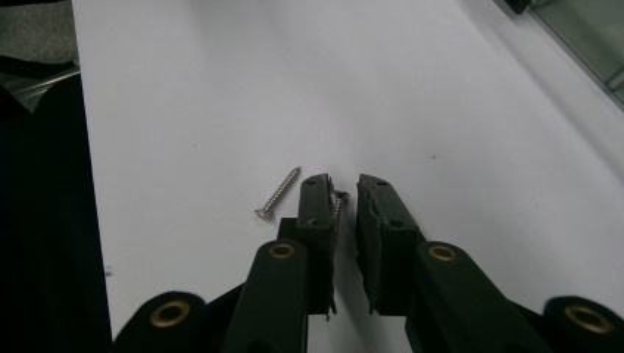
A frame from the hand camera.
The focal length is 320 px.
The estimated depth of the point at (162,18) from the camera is 16.6 cm.
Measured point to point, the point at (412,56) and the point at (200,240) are 11.6 cm apart.
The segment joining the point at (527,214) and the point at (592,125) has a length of 4.6 cm.
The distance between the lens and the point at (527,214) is 11.0 cm.
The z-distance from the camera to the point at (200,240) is 11.8 cm.
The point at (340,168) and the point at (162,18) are 12.6 cm apart.
